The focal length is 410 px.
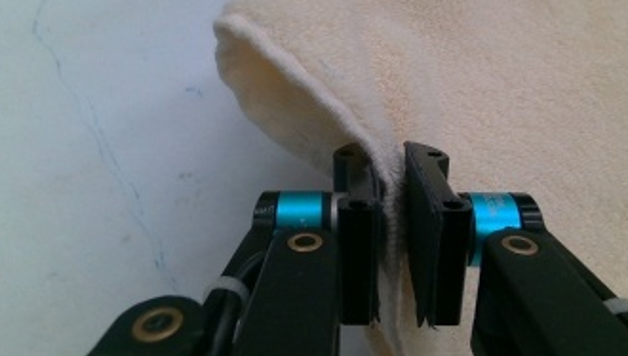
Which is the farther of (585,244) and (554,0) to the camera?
(554,0)

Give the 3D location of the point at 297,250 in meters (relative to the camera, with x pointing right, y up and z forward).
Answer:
(-0.003, -0.012, 0.070)

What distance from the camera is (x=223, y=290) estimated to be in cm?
6.8

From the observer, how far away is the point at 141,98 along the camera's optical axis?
152mm

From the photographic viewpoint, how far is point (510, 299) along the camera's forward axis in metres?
0.06

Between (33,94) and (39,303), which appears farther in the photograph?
(33,94)

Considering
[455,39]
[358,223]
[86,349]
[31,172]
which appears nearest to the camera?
[358,223]

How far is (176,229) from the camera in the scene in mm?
133

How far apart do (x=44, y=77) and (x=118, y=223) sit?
0.218 ft

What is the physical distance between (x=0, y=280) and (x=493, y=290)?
0.437ft

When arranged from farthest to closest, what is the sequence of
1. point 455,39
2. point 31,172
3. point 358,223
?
1. point 455,39
2. point 31,172
3. point 358,223

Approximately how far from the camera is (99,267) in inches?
5.04

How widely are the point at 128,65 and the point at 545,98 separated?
0.16 meters

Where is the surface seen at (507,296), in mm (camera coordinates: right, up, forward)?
(30, -18, 62)

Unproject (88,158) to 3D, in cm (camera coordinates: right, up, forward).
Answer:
(-7.4, 0.7, 14.2)

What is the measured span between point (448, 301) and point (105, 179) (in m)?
0.11

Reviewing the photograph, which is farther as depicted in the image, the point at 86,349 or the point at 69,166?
the point at 69,166

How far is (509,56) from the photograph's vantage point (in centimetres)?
16.6

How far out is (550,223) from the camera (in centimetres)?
13.6

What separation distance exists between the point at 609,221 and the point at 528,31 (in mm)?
88

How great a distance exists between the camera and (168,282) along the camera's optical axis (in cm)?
12.7

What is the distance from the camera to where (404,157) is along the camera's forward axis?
10.3cm

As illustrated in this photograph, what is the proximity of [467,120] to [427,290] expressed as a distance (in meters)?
0.09
